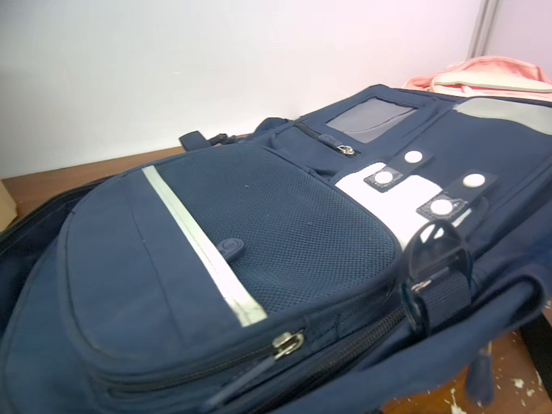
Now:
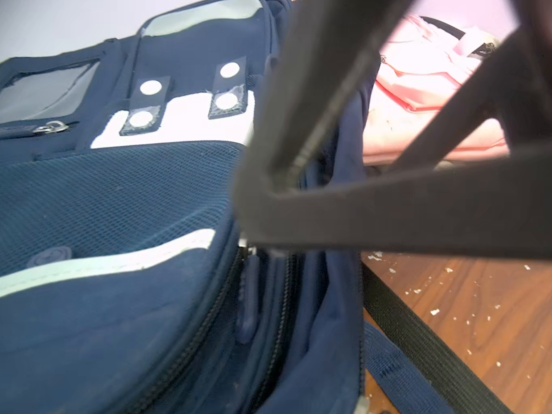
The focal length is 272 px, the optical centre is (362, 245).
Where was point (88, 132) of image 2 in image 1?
[351, 167]
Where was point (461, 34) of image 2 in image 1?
out of view
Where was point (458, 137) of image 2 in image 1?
moved
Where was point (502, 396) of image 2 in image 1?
out of view
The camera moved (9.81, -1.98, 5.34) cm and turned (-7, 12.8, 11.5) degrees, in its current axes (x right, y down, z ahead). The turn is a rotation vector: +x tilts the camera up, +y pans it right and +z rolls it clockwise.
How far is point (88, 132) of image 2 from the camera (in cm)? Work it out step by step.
In image 1: (351, 167)
Lens distortion: small, but non-square pixels can throw off triangulation
Estimated depth ≈ 17.5 cm
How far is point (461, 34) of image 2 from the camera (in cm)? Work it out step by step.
In image 1: out of view, so can't triangulate
Estimated depth ≈ 38.1 cm
